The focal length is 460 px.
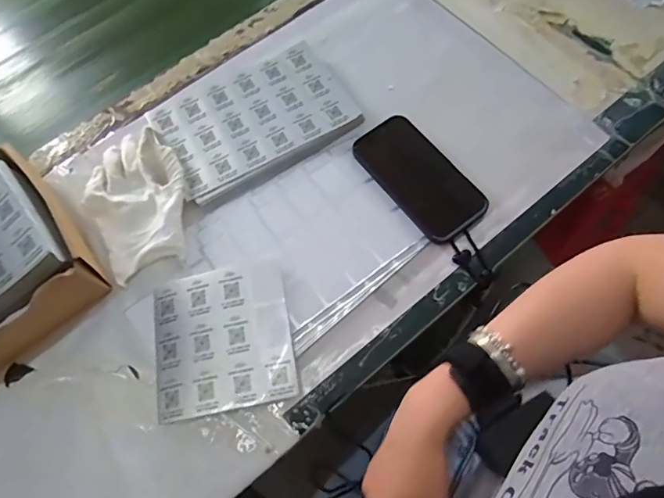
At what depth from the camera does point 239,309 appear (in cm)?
44.3

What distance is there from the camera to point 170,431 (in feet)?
1.388

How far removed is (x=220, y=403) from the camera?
16.42 inches

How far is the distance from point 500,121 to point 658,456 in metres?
0.404

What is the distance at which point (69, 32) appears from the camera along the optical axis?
3.963 ft

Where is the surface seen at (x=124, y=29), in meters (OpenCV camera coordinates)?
(-0.535, -0.569, 1.233)

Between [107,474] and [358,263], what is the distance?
292mm

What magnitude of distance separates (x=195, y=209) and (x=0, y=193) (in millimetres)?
166

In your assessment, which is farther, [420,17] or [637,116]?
[420,17]

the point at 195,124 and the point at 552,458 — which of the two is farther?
the point at 195,124

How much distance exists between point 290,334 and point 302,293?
0.134 feet

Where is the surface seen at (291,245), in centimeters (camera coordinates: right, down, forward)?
(-4.0, -0.3, 46.8)

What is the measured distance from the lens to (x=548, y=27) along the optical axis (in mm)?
543

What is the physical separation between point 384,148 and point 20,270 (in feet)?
1.182

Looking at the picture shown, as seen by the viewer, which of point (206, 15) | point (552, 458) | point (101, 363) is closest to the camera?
point (552, 458)

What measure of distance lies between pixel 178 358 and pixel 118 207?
180 mm

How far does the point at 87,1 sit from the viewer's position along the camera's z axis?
1164 mm

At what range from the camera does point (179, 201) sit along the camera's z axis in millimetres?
489

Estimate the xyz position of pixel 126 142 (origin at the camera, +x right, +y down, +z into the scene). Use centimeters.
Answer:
(-23.3, -12.1, 54.1)

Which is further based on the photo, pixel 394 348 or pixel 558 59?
pixel 558 59

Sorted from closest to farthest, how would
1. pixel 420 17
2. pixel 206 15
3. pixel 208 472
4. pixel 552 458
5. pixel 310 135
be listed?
pixel 552 458 → pixel 208 472 → pixel 310 135 → pixel 420 17 → pixel 206 15

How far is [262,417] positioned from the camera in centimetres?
41.9

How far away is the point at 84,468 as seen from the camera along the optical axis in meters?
0.418
